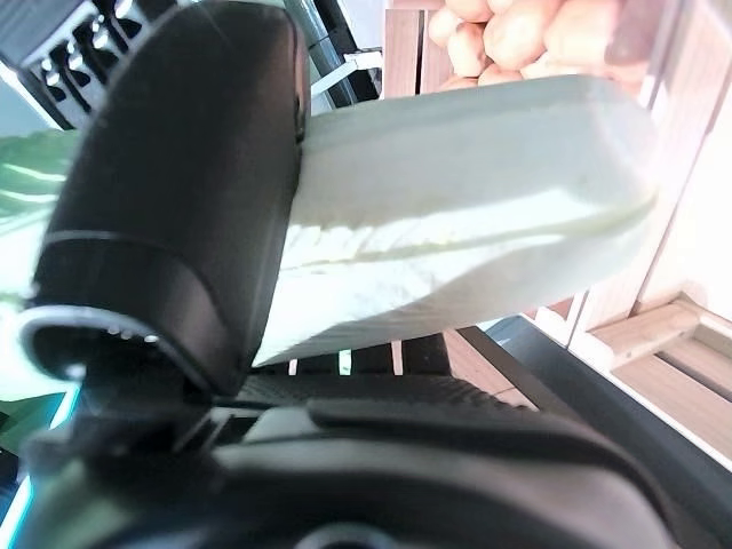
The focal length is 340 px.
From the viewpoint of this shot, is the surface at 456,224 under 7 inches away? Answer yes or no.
Yes

